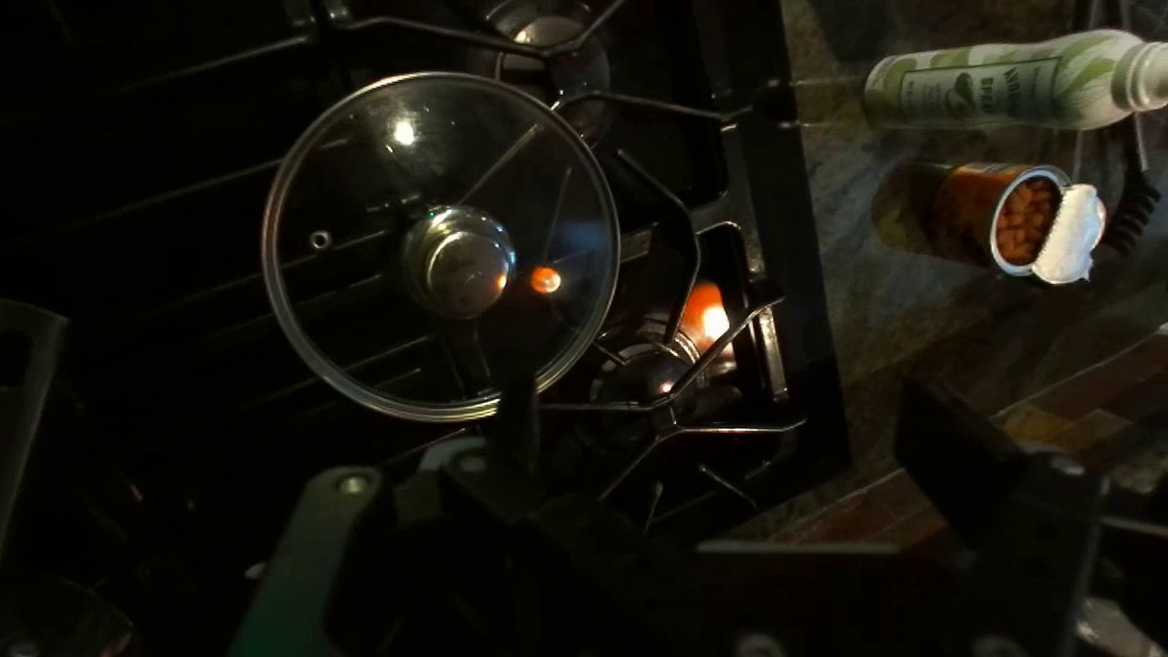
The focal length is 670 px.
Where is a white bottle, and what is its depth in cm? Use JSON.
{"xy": [1072, 80], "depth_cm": 36.4}
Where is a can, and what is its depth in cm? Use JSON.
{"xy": [979, 183], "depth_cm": 53.9}
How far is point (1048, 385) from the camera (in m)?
0.700
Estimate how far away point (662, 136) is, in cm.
46.5
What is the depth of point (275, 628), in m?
0.081
